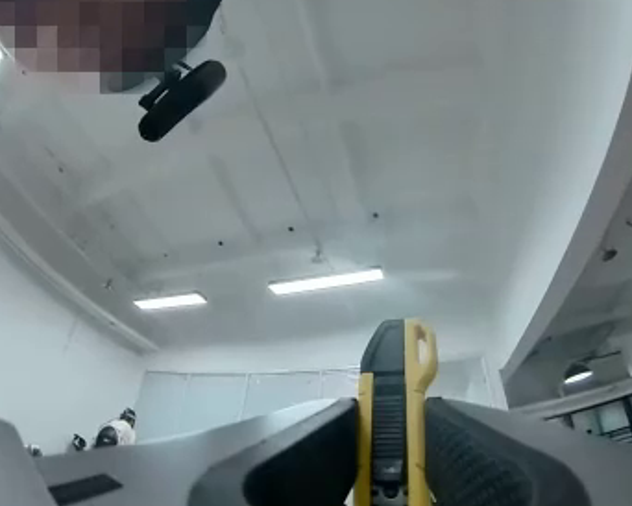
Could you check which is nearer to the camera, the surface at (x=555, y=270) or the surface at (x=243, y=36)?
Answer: It looks like the surface at (x=555, y=270) is nearer.
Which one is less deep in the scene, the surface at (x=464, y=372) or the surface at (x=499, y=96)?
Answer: Closer: the surface at (x=499, y=96)
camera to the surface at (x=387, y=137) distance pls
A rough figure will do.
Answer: Somewhere near 264 cm.
